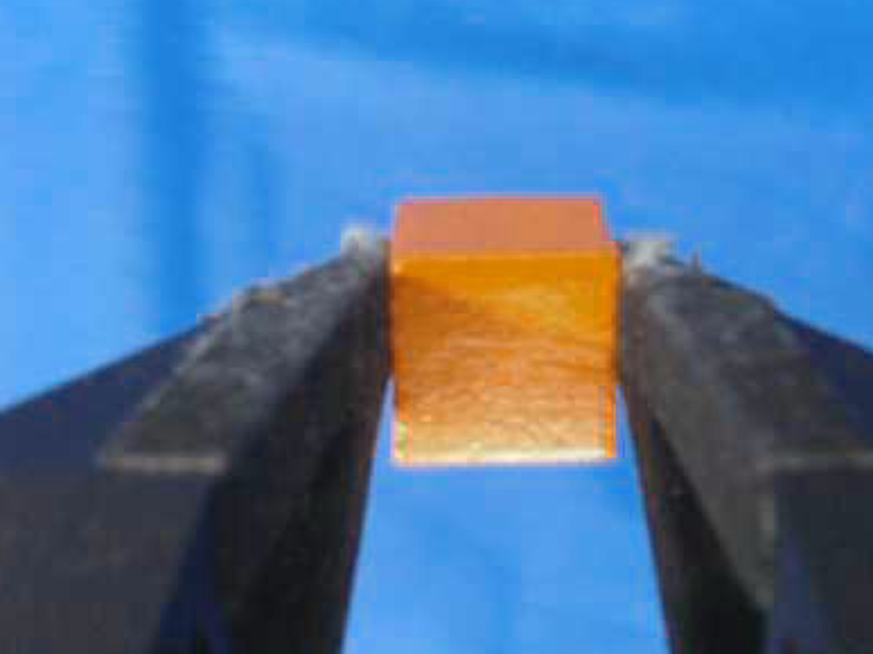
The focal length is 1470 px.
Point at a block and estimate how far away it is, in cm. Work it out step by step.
Location: (501, 328)
Opposite edges: (506, 197), (506, 463)
Apparent size = 463 - 197 = 266 px
Real size: about 2.9 cm
Distance = focal length * real size / apparent size = 1470 * 2.9 / 266 = 16.0 cm
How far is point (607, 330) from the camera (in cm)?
15.6
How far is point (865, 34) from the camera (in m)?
0.343
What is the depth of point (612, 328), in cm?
15.6
